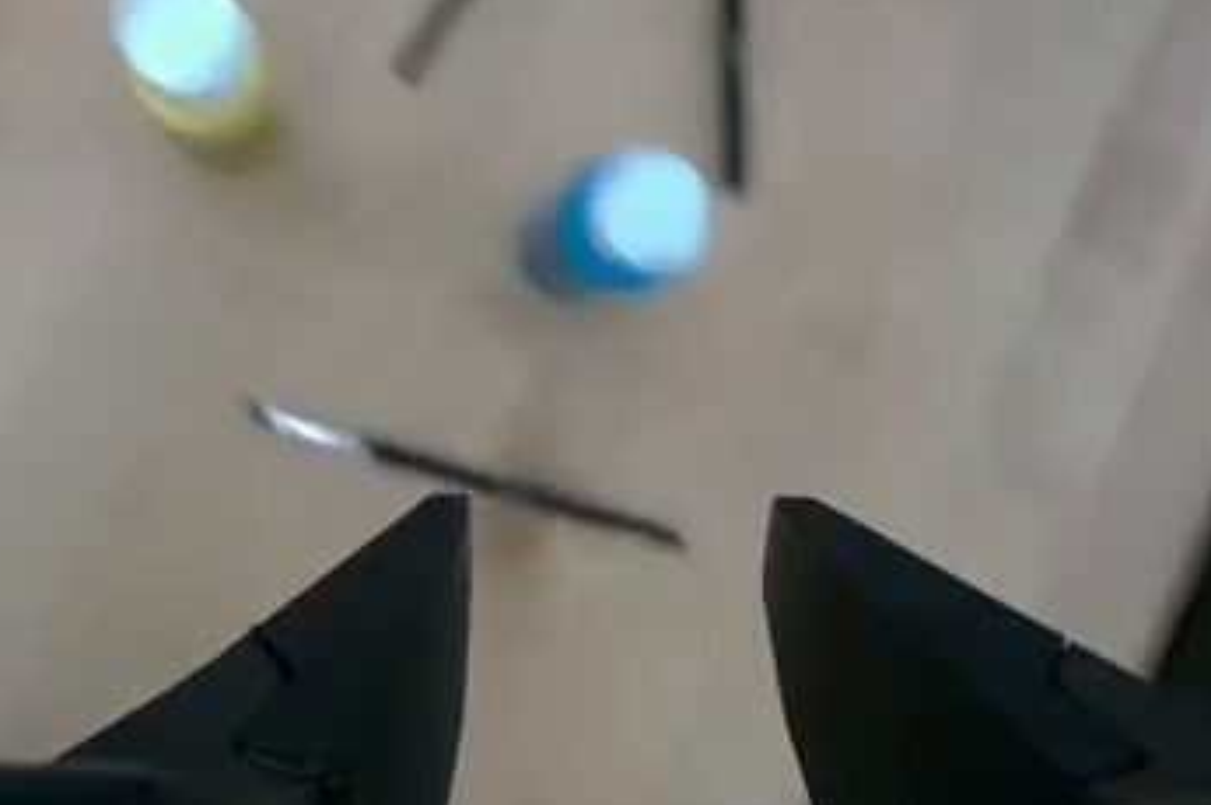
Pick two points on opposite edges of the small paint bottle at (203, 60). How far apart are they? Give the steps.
Physical size ≈ 3.0 cm
Edges: (135, 90), (257, 38)
Size in the image = √((257 - 135)² + (90 - 38)²) = 133 px
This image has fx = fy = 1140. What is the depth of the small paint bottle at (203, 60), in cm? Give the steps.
Depth = focal length × physical size / size in the image = 1140 × 3.0 / 133 = 25.7 cm
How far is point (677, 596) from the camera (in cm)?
36.1
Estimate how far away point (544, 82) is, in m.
0.358
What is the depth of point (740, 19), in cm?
36.3
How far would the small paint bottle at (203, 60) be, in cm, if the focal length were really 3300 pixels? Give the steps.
Depth = focal length × physical size / size in the image = 3300 × 3.0 / 133 = 74.4 cm
